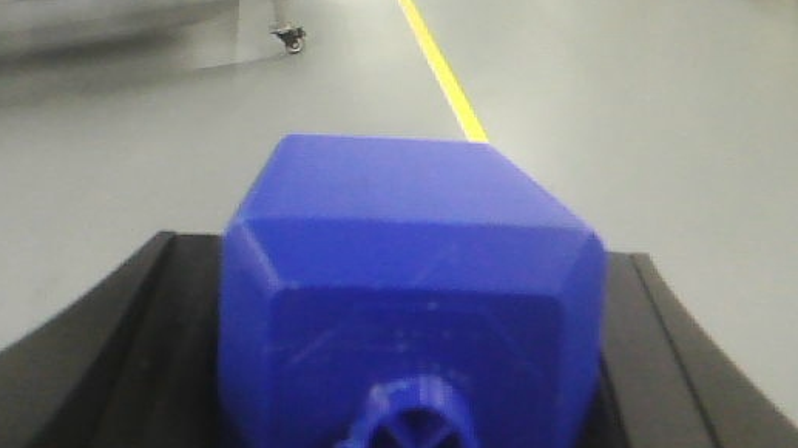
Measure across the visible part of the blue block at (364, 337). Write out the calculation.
True size ≈ 4.2 cm
Edge pixels: (221, 336), (598, 339)
Size in pixels = √((598 - 221)² + (339 - 336)²) = 377 px
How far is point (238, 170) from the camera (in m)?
2.061
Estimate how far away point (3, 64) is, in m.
2.872
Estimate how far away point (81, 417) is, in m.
0.073
